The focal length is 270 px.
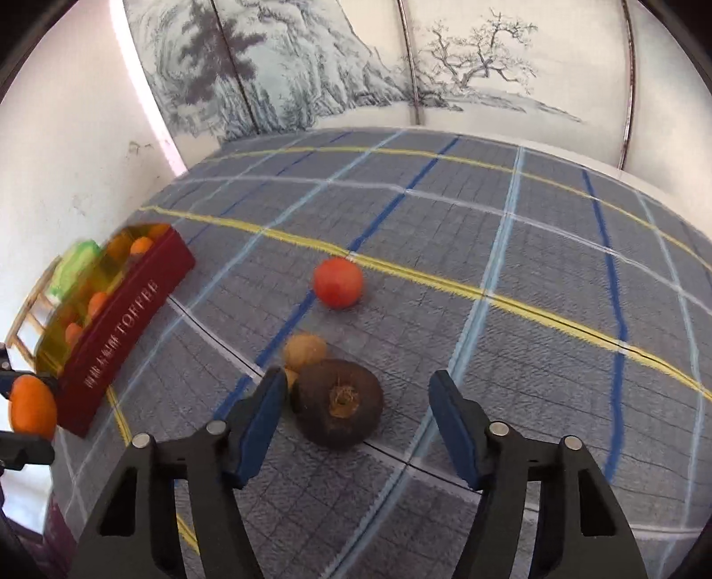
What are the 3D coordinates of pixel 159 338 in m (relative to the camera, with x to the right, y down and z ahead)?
(-0.166, 0.031, 0.186)

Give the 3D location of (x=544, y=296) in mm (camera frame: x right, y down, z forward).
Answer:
(122, -4, 150)

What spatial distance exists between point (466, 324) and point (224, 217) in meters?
0.296

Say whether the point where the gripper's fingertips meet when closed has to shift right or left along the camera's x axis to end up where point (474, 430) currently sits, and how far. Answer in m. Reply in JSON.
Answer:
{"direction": "right", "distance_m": 0.036}

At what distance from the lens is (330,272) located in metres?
0.160

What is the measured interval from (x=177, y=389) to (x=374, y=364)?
5.30 inches

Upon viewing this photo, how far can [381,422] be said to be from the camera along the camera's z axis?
0.123m

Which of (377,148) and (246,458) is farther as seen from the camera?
(377,148)

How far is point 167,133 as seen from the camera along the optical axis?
780 millimetres

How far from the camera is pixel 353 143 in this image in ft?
1.304

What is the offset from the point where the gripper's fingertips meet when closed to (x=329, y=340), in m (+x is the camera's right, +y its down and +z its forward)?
(-0.017, -0.014, 0.030)

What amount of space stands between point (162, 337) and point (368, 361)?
6.82 inches

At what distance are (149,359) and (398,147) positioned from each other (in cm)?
39.8

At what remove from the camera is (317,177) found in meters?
0.320

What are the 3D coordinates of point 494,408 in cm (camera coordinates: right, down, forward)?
(6.7, 5.2, 11.5)

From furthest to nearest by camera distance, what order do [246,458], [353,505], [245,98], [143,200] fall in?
[143,200] > [245,98] > [353,505] > [246,458]

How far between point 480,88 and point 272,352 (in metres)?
0.616

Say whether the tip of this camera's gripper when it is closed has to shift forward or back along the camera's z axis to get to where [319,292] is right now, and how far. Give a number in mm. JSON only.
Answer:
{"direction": "forward", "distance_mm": 35}

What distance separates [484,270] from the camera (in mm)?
173

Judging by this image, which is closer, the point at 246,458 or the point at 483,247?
the point at 246,458

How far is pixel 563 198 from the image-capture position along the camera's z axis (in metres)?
0.218

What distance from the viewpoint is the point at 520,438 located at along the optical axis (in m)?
0.066

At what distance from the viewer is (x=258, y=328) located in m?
0.174

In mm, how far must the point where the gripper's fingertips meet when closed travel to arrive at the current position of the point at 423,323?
52

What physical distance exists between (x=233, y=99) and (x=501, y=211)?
2.772 ft

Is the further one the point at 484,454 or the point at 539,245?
the point at 539,245

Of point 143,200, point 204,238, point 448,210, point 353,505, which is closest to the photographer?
point 353,505
